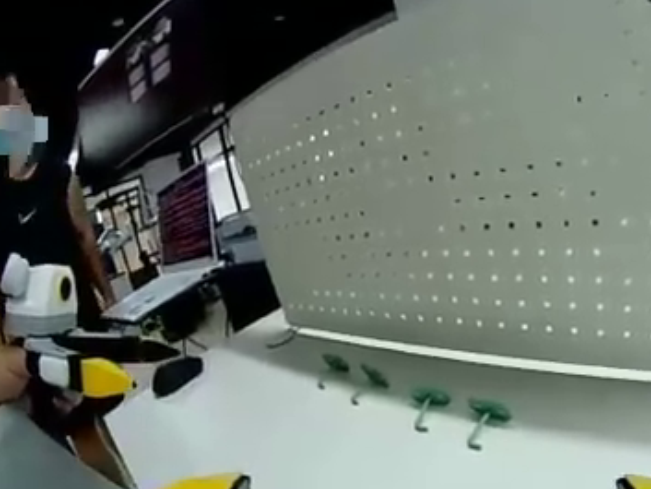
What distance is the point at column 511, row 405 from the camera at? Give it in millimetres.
Around 301 millimetres
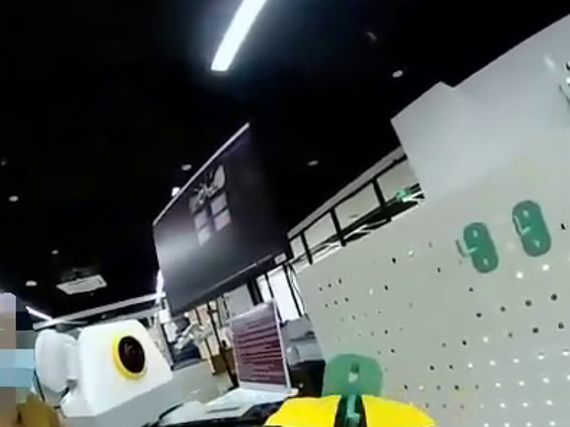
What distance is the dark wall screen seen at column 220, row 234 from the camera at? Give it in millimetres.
Around 785 millimetres
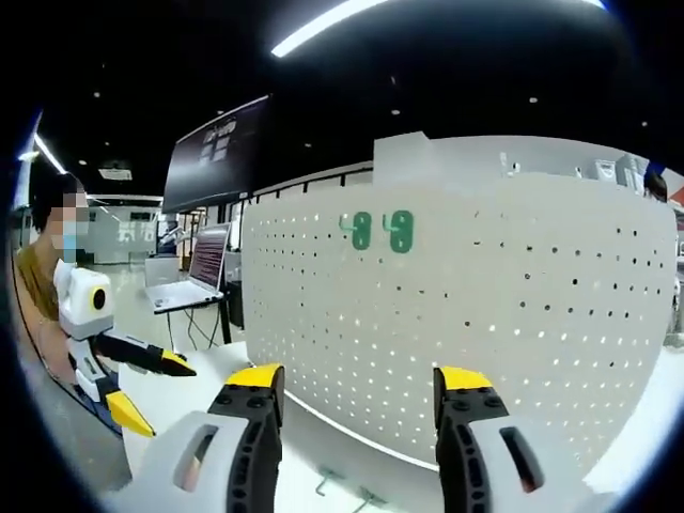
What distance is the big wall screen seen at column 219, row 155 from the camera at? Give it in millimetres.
Around 589 millimetres
